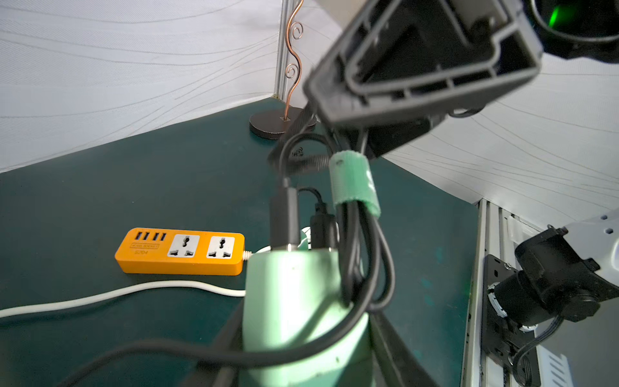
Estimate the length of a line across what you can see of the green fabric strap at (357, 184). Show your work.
Actual size ≈ 1.5 cm
Opposite edges: (332, 191), (373, 181)
Size in pixels = √((373 - 332)² + (191 - 181)²) = 42 px
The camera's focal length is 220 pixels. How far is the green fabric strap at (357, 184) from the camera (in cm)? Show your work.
Distance from the camera = focal length · actual size / size in pixels = 220 · 1.5 / 42 = 7.9 cm
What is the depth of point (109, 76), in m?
0.41
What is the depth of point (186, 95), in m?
0.55
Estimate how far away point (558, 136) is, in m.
0.46
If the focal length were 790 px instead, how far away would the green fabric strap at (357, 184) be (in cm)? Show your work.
Distance from the camera = focal length · actual size / size in pixels = 790 · 1.5 / 42 = 28.2 cm
